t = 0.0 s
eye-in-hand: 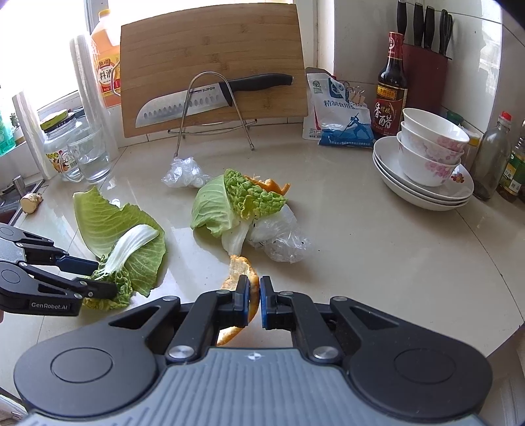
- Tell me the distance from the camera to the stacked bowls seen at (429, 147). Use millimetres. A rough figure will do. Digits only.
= 248
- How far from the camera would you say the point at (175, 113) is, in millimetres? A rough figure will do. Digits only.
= 397
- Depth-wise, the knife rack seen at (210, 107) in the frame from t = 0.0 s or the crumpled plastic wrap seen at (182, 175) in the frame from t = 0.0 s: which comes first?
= crumpled plastic wrap
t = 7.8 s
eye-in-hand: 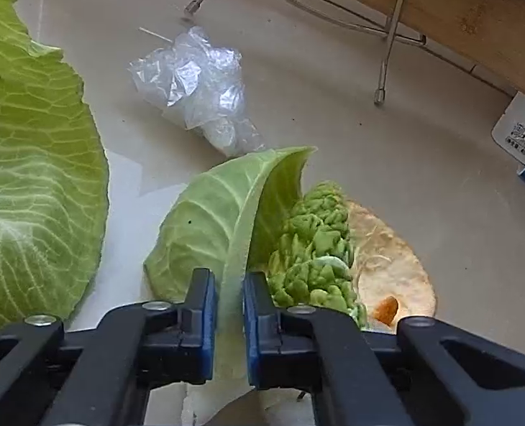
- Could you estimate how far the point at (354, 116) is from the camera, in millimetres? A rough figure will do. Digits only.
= 346
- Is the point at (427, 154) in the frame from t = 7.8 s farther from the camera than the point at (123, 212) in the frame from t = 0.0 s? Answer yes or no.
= Yes.
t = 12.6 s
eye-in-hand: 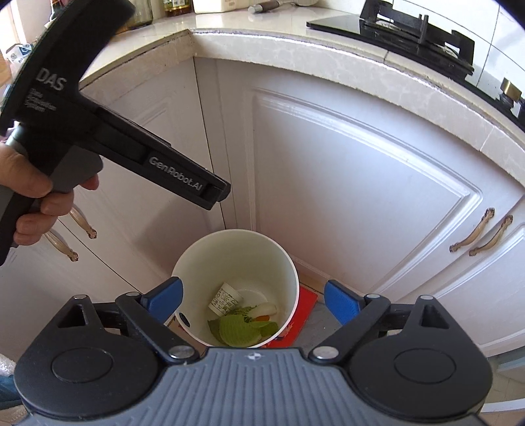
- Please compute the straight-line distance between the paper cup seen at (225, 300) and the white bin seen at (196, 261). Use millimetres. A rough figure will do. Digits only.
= 175
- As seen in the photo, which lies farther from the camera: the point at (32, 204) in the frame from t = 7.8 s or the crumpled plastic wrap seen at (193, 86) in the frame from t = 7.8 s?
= crumpled plastic wrap seen at (193, 86) in the frame from t = 7.8 s
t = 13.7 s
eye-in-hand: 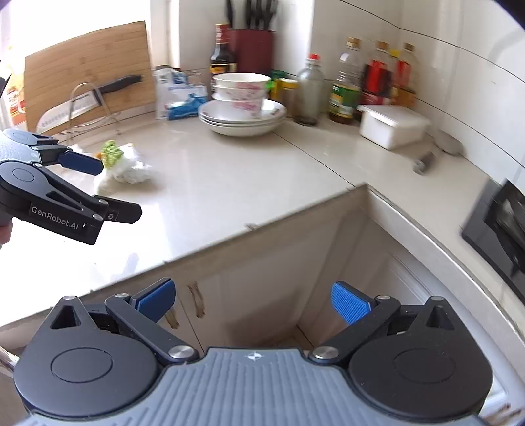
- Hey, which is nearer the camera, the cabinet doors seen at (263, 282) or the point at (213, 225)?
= point at (213, 225)
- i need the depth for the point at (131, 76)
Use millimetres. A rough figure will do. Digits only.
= 452
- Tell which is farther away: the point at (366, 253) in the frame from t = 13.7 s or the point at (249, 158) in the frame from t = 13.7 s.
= point at (366, 253) in the frame from t = 13.7 s
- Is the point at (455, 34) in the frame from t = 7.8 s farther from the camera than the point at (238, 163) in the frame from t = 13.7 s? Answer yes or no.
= No.
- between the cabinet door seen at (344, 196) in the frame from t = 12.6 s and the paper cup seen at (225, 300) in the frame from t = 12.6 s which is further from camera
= paper cup
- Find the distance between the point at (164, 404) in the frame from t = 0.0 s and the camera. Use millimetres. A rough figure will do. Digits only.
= 37
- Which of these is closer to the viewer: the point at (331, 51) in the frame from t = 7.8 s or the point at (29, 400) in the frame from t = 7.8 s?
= point at (29, 400) in the frame from t = 7.8 s
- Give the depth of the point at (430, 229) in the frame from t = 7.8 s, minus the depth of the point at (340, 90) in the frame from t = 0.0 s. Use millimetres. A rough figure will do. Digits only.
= -110
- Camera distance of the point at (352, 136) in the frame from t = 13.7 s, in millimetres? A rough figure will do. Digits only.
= 523
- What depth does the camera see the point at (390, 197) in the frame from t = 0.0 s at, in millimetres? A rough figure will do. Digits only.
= 324
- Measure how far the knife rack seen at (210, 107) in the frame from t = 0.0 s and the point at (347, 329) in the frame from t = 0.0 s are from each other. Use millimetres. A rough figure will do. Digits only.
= 426
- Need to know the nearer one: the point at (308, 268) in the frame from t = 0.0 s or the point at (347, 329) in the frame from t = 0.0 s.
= point at (347, 329) in the frame from t = 0.0 s
